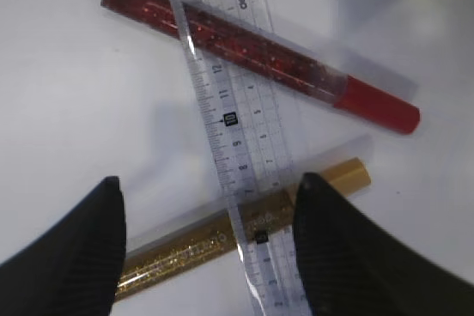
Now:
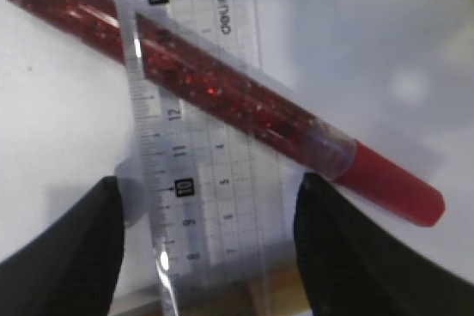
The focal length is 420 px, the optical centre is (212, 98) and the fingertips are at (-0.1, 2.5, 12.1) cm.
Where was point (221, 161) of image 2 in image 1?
[253, 98]
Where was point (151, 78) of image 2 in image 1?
[198, 46]
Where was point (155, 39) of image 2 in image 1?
[197, 19]
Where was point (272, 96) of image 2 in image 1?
[282, 50]
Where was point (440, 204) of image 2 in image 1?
[416, 114]
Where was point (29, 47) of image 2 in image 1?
[114, 37]
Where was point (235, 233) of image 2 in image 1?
[270, 147]
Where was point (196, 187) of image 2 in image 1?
[238, 118]
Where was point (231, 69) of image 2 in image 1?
[251, 34]
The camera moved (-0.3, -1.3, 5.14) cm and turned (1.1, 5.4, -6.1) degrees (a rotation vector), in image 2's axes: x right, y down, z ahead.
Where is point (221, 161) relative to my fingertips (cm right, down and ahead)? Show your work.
In image 1: (253, 98)
Lens distortion: small
Without the rotation = (253, 98) rotated by (-1.1, -5.4, 6.1) degrees = (213, 108)
Shift in y = 108 - 161 = -53 px
Pixels from centre = 108 - 98 = 10 px
Depth = (focal length · move down - pixels from centre · move ahead) / shift = (420 · (-1.3) - 10 · 5.14) / (-53) = (-546 - 51.4) / (-53) = -597.4 / (-53) = 11.3 cm
Right of the camera = (x - centre x) · depth / focal length = (221 - 212) · 11.3 / 420 = 0.2 cm
Down from the camera = (y - centre y) · depth / focal length = (161 - 98) · 11.3 / 420 = 1.7 cm
From the fingertips = (right, down, depth) - fingertips = (0.2, 1.7, 11.3) - (-0.1, 2.5, 12.1) = (0.3, -0.8, -0.8) cm
Between the fingers? maybe
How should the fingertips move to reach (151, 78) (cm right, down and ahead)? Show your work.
In image 1: (198, 46)
Lens distortion: small
Without the rotation = (198, 46) rotated by (-1.1, -5.4, 6.1) degrees = (164, 51)
Shift in y = 51 - 78 = -27 px
Pixels from centre = 51 - 98 = -47 px
Depth = (focal length · move down - pixels from centre · move ahead) / shift = (420 · (-1.3) - (-47) · 5.14) / (-27) = (-546 - (-241.58)) / (-27) = -304.42 / (-27) = 11.3 cm
Right of the camera = (x - centre x) · depth / focal length = (151 - 212) · 11.3 / 420 = -1.6 cm
Down from the camera = (y - centre y) · depth / focal length = (78 - 98) · 11.3 / 420 = -0.5 cm
From the fingertips = (right, down, depth) - fingertips = (-1.6, -0.5, 11.3) - (-0.1, 2.5, 12.1) = (-1.5, -3.0, -0.8) cm
Between the fingers? no
